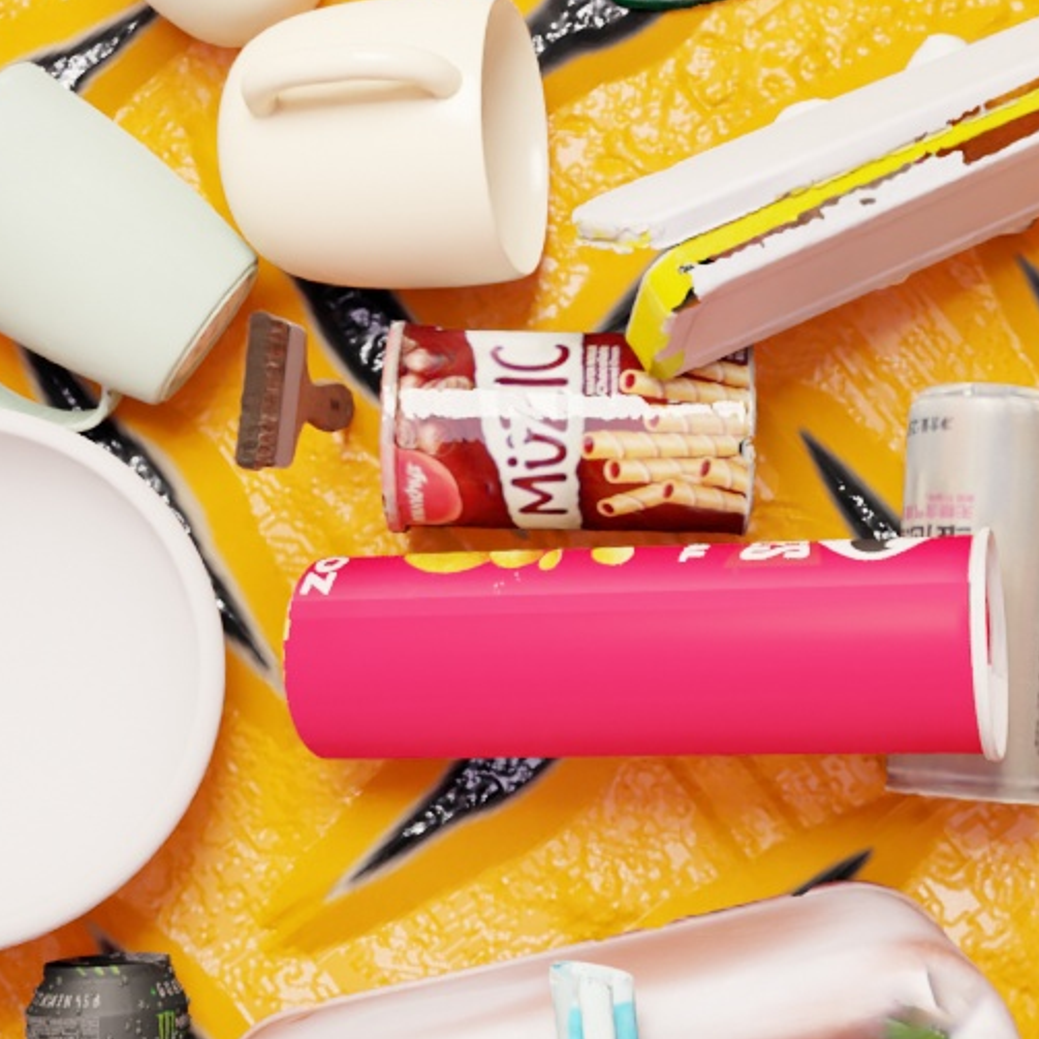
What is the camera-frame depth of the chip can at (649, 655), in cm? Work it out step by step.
Edge pixels: (284, 641), (1005, 641)
Real span parallel to the image plane ≈ 22.8 cm
Apparent span = 1005 - 284 = 721 px
Focal length ≈ 1900 px
Distance from the camera = focal length × real span / apparent span = 1900 × 22.8 / 721 = 60.1 cm
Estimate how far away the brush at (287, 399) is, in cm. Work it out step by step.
Edge pixels: (262, 311), (262, 469)
Real span parallel to the image plane ≈ 5.0 cm
Apparent span = 469 - 311 = 158 px
Distance from the camera = focal length × real span / apparent span = 1900 × 5.0 / 158 = 60.1 cm
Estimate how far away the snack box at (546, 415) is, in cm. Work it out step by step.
Edge pixels: (382, 427), (755, 429)
Real span parallel to the image plane ≈ 12.5 cm
Apparent span = √((755 - 382)² + (429 - 427)²) = 373 px
Distance from the camera = focal length × real span / apparent span = 1900 × 12.5 / 373 = 63.7 cm
